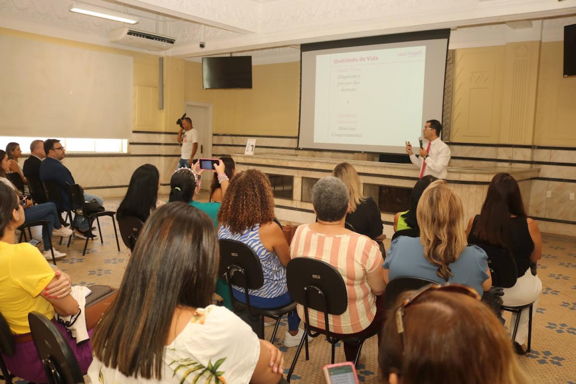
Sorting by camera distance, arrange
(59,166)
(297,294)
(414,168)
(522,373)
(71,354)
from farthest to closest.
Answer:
1. (414,168)
2. (59,166)
3. (297,294)
4. (71,354)
5. (522,373)

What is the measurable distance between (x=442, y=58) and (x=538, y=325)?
4085mm

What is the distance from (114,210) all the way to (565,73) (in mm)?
7077

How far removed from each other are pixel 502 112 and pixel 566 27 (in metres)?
1.62

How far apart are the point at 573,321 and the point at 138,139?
845 cm

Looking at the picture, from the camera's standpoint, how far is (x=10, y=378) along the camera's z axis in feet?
6.75

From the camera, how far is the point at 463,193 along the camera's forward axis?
18.8ft

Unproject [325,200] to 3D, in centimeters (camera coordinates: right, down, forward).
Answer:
(19, 4, 236)

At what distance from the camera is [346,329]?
234cm

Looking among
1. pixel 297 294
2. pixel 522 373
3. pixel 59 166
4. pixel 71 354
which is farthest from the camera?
pixel 59 166

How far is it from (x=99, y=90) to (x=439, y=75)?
637 cm

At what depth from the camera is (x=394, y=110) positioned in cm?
695

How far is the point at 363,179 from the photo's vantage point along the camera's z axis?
668 cm

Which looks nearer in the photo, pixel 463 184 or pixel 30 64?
pixel 463 184

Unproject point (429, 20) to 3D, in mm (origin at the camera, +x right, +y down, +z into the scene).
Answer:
(1902, -2302, 6125)

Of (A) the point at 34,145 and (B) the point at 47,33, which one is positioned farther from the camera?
(B) the point at 47,33

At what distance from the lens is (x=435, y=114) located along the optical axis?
257 inches

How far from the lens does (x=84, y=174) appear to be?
8.92 meters

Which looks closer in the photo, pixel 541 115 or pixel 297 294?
pixel 297 294

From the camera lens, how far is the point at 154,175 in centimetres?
370

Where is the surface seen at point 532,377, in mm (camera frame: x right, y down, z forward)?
(1461, 1106, 2727)

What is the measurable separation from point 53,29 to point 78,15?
1.73 feet

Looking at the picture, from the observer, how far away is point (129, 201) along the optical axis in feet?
11.8
